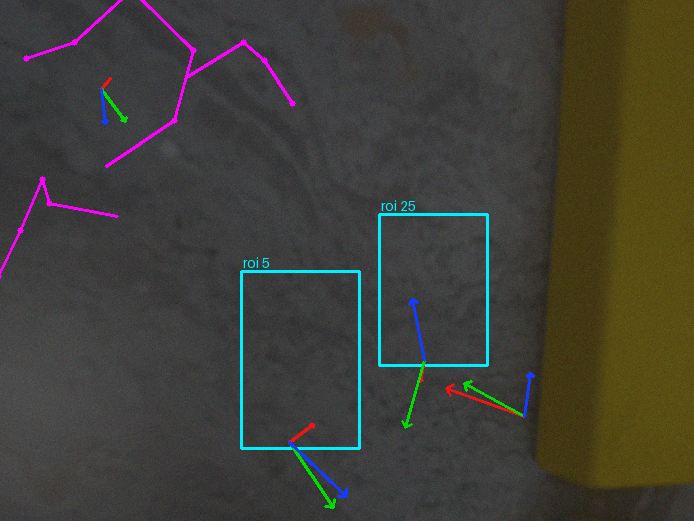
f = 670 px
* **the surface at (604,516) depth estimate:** 10 cm.
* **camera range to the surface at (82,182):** 8 cm.
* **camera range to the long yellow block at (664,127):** 8 cm.
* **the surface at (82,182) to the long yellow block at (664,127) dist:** 7 cm.
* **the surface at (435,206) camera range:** 9 cm.
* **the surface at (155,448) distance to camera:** 8 cm.
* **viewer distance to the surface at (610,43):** 9 cm.
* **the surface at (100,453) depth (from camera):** 8 cm.
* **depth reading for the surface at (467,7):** 9 cm.
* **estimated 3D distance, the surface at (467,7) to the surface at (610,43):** 2 cm.
